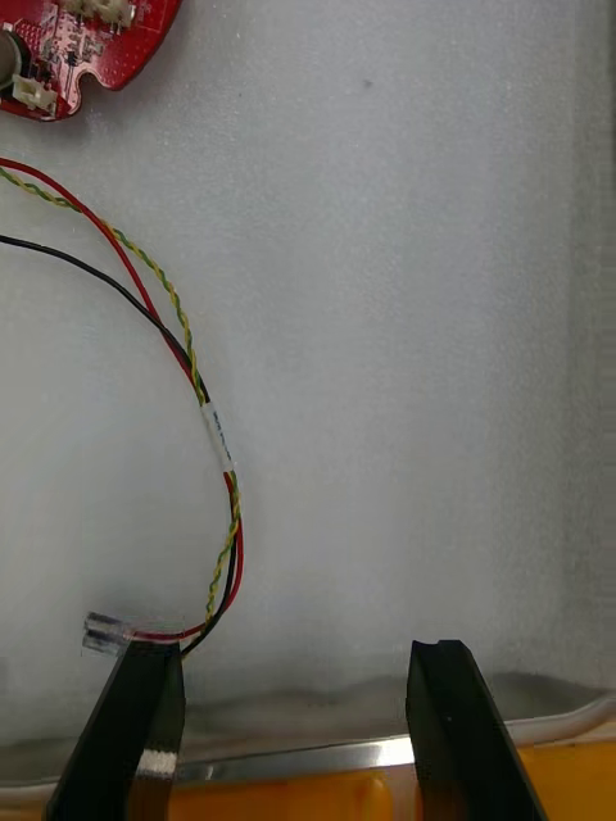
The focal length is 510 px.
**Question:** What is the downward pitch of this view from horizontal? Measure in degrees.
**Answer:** 77

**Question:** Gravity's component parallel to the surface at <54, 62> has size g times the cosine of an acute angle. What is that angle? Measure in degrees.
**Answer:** 80

